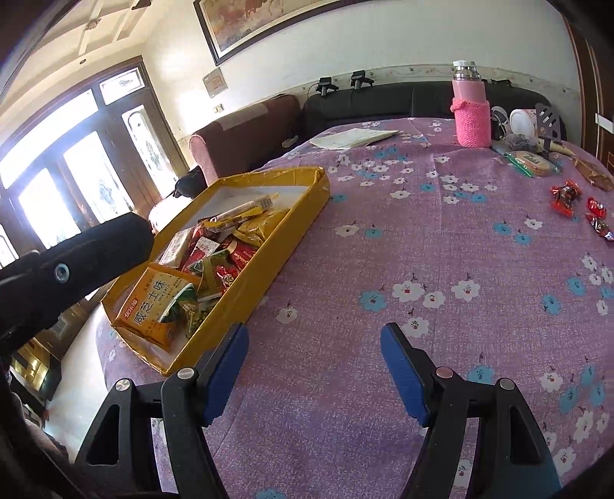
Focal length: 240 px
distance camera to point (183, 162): 280.3 centimeters
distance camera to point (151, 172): 242.3 centimeters
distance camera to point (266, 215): 26.8 centimeters
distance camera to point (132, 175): 219.9 centimeters
